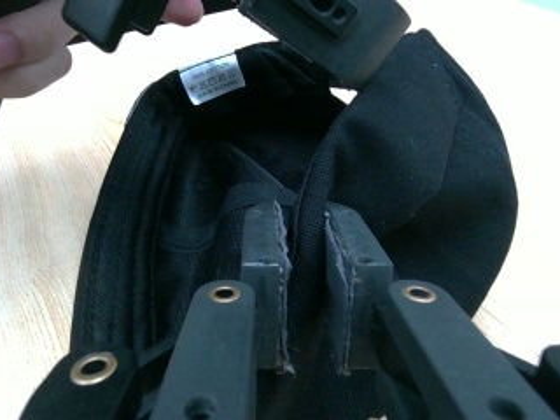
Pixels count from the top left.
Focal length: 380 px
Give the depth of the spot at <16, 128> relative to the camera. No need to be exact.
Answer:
Around 24 centimetres
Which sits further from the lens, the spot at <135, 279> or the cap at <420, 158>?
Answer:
The spot at <135, 279>
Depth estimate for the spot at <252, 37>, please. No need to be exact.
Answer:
Around 35 centimetres
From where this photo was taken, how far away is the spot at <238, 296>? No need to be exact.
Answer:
Around 7 centimetres
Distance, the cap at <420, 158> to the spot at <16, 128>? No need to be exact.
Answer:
Around 26 centimetres
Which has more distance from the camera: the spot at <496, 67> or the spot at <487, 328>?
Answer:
The spot at <496, 67>
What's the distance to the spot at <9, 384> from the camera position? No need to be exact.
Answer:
Around 14 centimetres
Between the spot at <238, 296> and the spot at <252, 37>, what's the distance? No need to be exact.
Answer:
Around 34 centimetres
